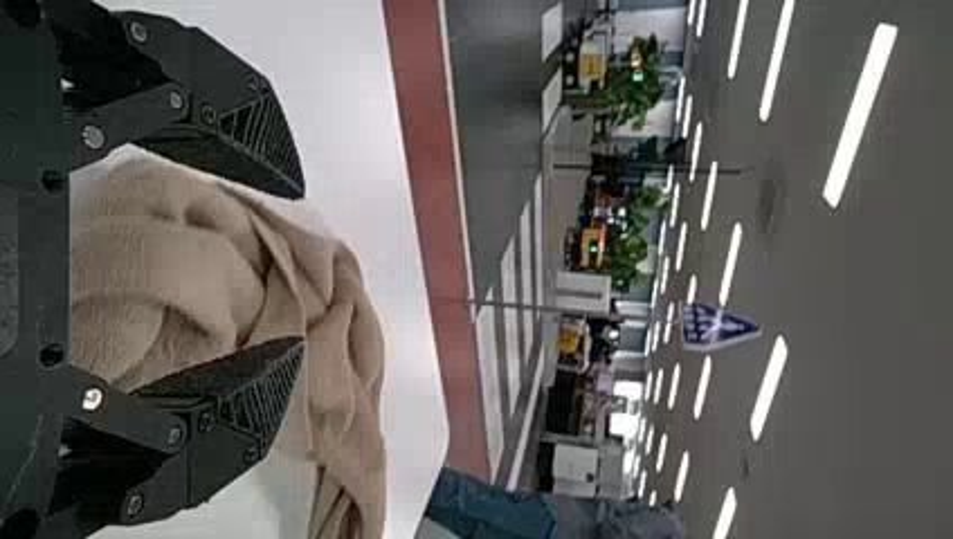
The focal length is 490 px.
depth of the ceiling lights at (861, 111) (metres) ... 3.350
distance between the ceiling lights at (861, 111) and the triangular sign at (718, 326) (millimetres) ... 1848
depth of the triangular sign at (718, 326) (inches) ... 125.2
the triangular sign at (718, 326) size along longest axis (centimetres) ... 46.6
